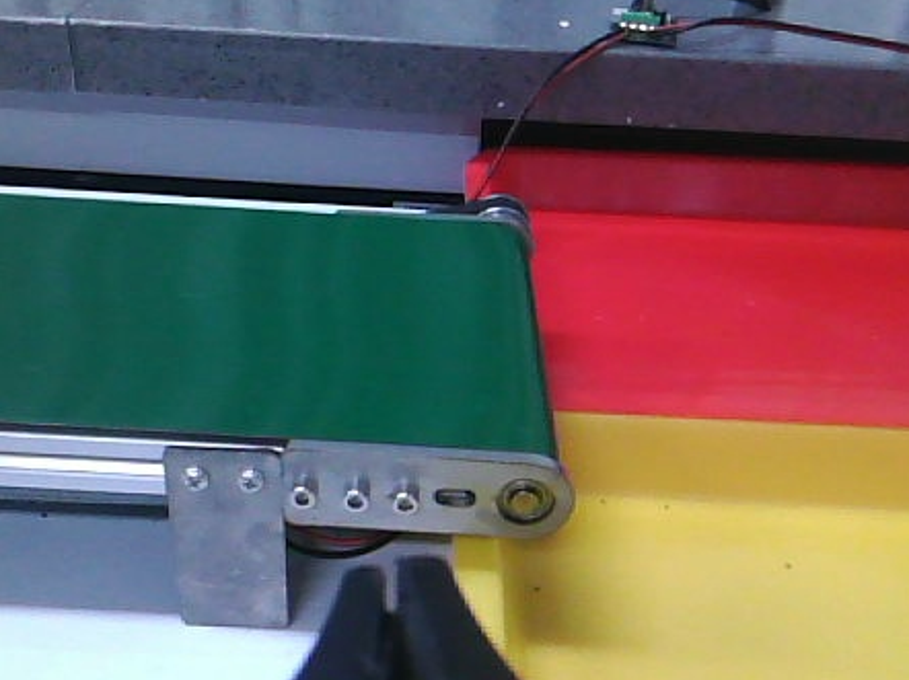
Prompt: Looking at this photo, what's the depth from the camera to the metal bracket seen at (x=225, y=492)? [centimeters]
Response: 29.1 centimeters

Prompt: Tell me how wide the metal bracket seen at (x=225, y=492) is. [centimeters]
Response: 3.4 centimeters

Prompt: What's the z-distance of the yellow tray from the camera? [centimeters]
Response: 31.9 centimeters

